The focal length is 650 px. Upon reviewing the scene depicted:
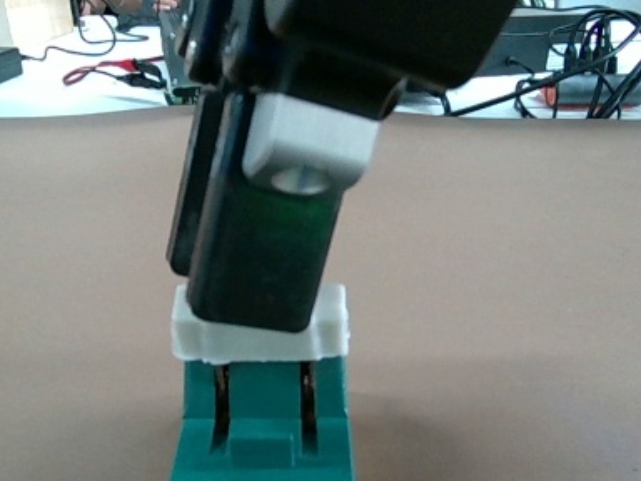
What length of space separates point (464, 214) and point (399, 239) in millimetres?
55

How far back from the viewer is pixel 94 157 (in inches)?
18.47

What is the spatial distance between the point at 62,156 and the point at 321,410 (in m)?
0.38

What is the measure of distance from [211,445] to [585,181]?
361 millimetres

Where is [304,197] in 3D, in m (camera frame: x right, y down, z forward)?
(-0.003, -0.008, 0.123)

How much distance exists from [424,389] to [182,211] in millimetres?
112

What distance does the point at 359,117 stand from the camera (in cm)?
11.6

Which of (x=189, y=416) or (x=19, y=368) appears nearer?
(x=189, y=416)

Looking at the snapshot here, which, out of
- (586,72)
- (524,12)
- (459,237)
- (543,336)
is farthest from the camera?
(524,12)

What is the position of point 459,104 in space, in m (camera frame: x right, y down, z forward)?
(0.135, -0.131, 0.650)

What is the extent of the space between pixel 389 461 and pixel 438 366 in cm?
5.6

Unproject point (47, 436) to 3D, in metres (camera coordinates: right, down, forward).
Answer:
(-0.088, 0.063, 0.199)

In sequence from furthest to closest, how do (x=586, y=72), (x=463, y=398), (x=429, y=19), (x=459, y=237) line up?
1. (x=586, y=72)
2. (x=459, y=237)
3. (x=463, y=398)
4. (x=429, y=19)

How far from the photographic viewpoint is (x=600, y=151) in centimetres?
50.4

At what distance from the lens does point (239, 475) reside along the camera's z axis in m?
0.14

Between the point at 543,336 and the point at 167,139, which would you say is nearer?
the point at 543,336

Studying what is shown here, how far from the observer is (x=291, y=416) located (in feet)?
0.52

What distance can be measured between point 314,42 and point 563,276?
9.52 inches

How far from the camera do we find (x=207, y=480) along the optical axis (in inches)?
5.56

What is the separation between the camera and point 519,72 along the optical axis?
0.82 meters

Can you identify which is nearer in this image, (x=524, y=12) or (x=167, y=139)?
(x=167, y=139)

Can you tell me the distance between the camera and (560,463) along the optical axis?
19.4 centimetres

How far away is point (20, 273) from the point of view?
302 mm
